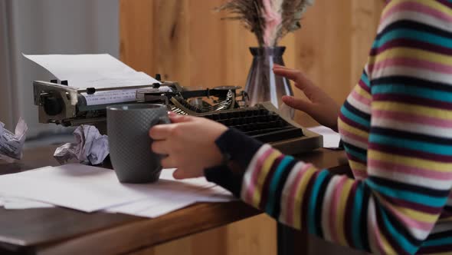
Measure the crumpled paper ball at (84, 147) for me, longest side. Tell me briefly.

That's around 0.08 meters.

Measure the vintage typewriter for me, longest side. Tell me briefly.

That's around 0.44 meters.

how wide would u say the gray ceramic mug is
Tell me briefly.

0.10 meters or so.

